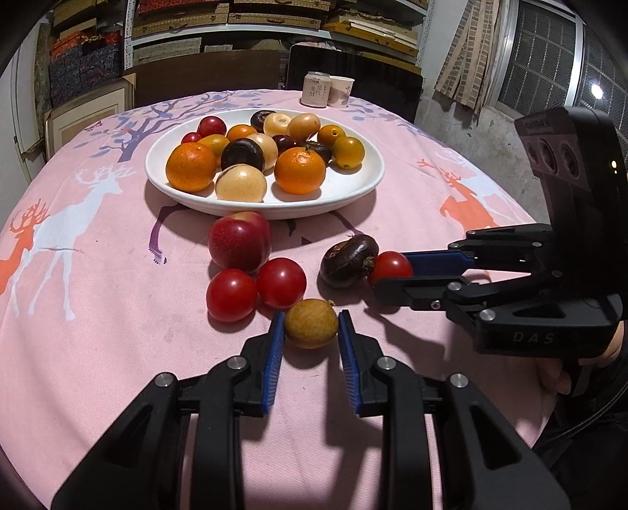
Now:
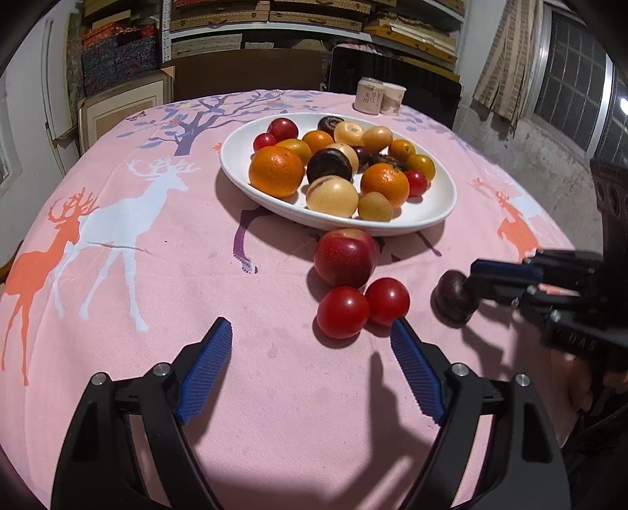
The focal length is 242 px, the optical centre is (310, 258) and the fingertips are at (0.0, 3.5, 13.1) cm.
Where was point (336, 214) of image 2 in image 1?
[240, 200]
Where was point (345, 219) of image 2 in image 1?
[246, 204]
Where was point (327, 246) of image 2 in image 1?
[216, 230]
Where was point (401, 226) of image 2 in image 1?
[306, 205]
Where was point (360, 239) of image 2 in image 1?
[250, 221]
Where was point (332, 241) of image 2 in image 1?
[221, 225]
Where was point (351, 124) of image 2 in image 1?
[280, 115]
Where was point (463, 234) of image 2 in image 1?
[396, 214]
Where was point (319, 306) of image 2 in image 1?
[207, 290]
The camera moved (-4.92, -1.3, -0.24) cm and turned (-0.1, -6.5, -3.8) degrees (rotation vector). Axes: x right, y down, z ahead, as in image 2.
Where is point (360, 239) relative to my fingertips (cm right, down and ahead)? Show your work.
Match in image 1: (250, 221)
Lens distortion: small
With the camera's turn undone = (250, 221) rotated by (0.1, 6.5, 3.8) degrees = (281, 218)
Shift in x = 281 - 360 = -79 px
Pixels from centre = 281 - 310 = -29 px
Depth = (focal length · move right - pixels from centre · move ahead) / shift = (242 · (-4.92) - (-29) · (-0.24)) / (-79) = (-1190.64 - 6.96) / (-79) = -1197.6 / (-79) = 15.2 cm
Right of the camera = (x - centre x) · depth / focal length = (360 - 310) · 15.2 / 242 = 3.1 cm
Down from the camera = (y - centre y) · depth / focal length = (239 - 258) · 15.2 / 242 = -1.2 cm
Offset = (right, down, depth) - fingertips = (3.1, -1.2, 15.2) - (0.0, 3.5, 13.1) = (3.1, -4.7, 2.1) cm
Would the fingertips close on that exact spot? no
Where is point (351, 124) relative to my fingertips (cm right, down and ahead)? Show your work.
Match in image 1: (280, 115)
Lens distortion: too large to triangulate
Depth by eye ≈ 27.8 cm
Right of the camera ≈ 5.3 cm
Down from the camera ≈ -17.5 cm
Offset = (right, down, depth) - fingertips = (5.3, -17.5, 27.8) - (0.0, 3.5, 13.1) = (5.3, -21.0, 14.7) cm
Would the fingertips close on that exact spot? no
